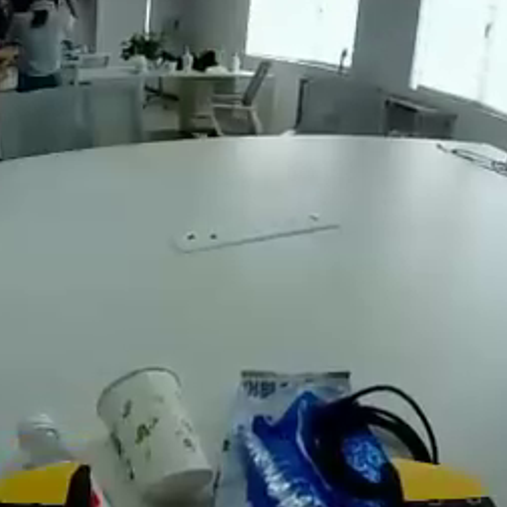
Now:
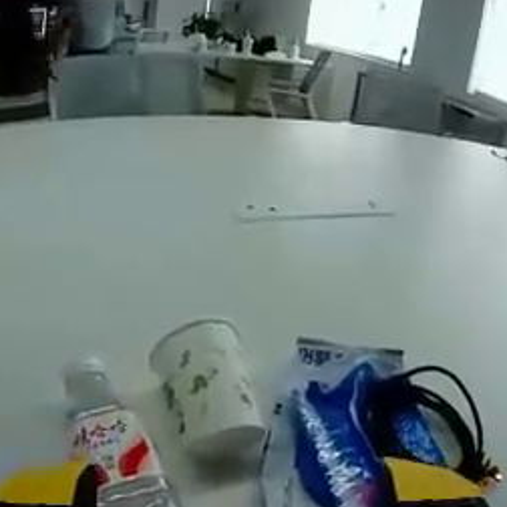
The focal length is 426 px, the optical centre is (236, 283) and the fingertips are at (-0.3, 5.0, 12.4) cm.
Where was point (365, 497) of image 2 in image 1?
out of view
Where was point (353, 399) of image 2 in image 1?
[298, 429]
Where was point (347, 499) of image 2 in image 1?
out of view
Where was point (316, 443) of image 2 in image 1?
[265, 476]
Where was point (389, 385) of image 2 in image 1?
[336, 409]
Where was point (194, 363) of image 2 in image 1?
[135, 413]
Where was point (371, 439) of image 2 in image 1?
[320, 467]
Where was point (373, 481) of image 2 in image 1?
out of view
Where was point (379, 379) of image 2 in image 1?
[324, 405]
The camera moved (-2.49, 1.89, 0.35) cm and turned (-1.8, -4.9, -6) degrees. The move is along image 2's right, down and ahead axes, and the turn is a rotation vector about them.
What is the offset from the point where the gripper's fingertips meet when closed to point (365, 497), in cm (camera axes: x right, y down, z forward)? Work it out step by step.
Same point in image 1: out of view, so can't triangulate
Depth by eye ≈ 24.0 cm
Right of the camera ≈ 8.3 cm
Down from the camera ≈ 13.8 cm
From the fingertips = (right, down, depth) - fingertips = (8.3, 13.8, 24.0) - (-0.3, 5.0, 12.4) = (8.6, 8.8, 11.6) cm
Would the fingertips close on that exact spot? no
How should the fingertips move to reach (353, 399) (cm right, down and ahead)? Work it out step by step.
Same point in image 1: (298, 429)
Lens distortion: too large to triangulate
Depth by eye ≈ 29.8 cm
Right of the camera ≈ 8.6 cm
Down from the camera ≈ 8.6 cm
From the fingertips = (right, down, depth) - fingertips = (8.6, 8.6, 29.8) - (-0.3, 5.0, 12.4) = (8.9, 3.6, 17.4) cm
Would the fingertips close on that exact spot? no
